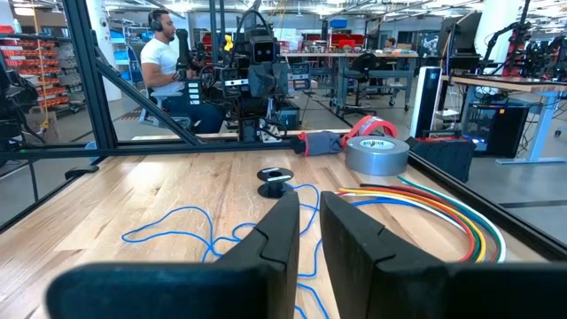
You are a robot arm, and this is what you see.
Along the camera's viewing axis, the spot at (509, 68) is 308 cm out.
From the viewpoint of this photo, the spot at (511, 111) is 290 cm away.
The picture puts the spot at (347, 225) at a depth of 8 cm.
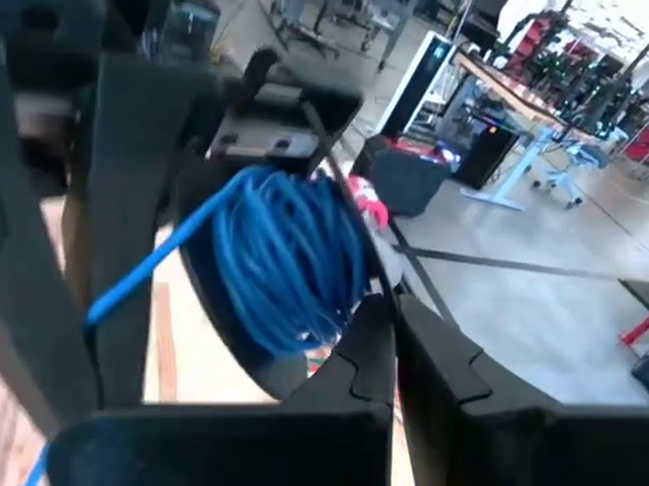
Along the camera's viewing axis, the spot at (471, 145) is 338 cm out.
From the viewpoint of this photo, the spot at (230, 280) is 11 cm away.
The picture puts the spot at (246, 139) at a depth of 13 cm.
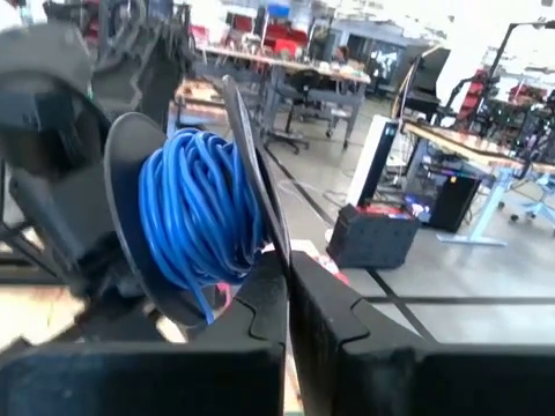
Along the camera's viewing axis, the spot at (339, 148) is 537 cm out.
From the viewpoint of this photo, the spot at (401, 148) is 405 cm away.
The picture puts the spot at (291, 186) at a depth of 375 cm.
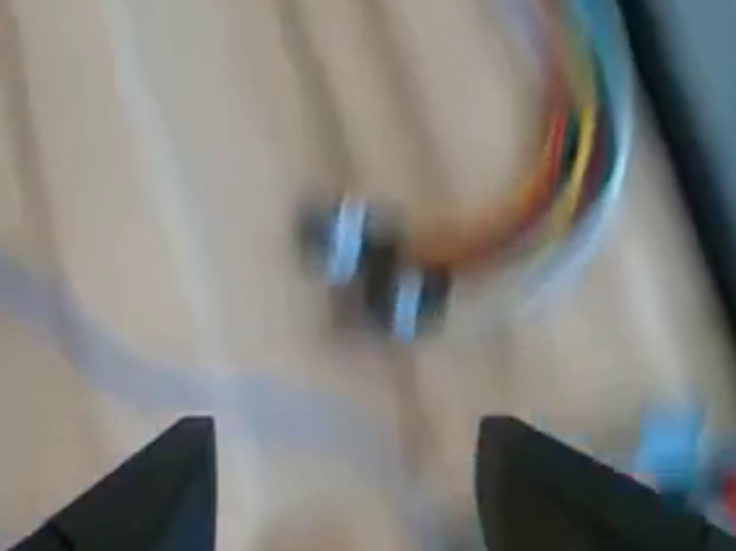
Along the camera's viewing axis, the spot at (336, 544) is 27 cm out.
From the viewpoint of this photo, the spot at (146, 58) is 29 cm away.
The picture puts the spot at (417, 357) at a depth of 31 cm.
